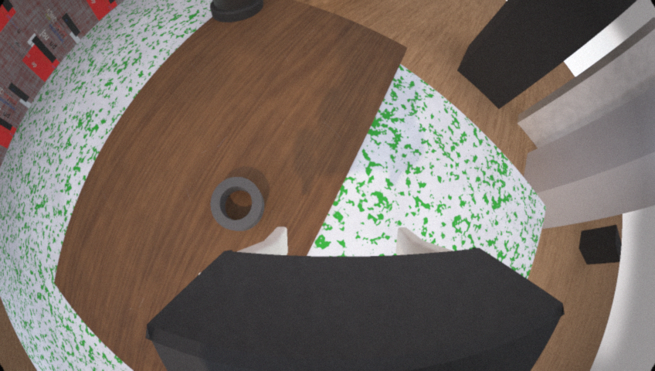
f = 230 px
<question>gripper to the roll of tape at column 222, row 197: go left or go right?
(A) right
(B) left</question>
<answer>B</answer>
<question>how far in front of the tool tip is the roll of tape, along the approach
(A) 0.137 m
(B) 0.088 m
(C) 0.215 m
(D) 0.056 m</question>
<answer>D</answer>
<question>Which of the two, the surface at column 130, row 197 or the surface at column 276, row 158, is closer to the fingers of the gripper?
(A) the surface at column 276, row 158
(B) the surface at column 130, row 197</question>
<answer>A</answer>
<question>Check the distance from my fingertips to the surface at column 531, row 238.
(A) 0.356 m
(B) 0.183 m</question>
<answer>A</answer>
